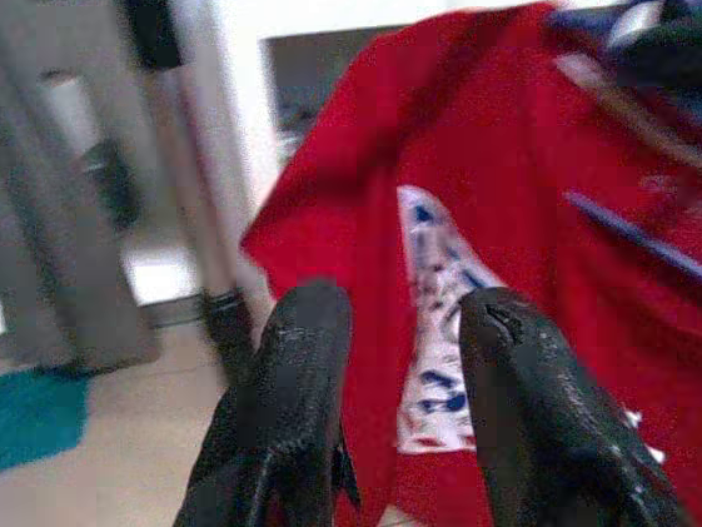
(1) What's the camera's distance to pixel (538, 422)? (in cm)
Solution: Approximately 6.3 cm.
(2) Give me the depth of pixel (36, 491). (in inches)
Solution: Approximately 37.6 in.
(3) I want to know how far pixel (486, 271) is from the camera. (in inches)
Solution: Approximately 12.2 in.
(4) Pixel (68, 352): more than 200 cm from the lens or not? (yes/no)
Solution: No.
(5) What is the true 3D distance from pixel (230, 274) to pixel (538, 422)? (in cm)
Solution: Approximately 25.3 cm.
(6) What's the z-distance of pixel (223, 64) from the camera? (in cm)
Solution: Approximately 71.9 cm.
